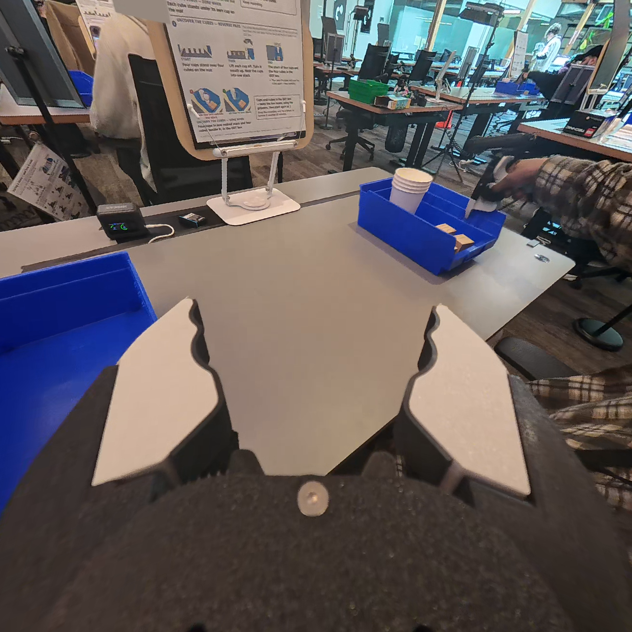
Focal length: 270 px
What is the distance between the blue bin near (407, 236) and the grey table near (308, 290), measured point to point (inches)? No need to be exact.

Just about 11 in.

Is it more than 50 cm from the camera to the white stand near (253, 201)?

yes

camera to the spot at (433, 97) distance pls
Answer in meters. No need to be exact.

It's about 2.87 m away.

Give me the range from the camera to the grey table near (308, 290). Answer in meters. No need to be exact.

It's about 0.53 m away.

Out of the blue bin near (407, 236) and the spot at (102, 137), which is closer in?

Should be the blue bin near (407, 236).

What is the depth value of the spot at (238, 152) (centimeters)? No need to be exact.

Somewhere near 59 cm.

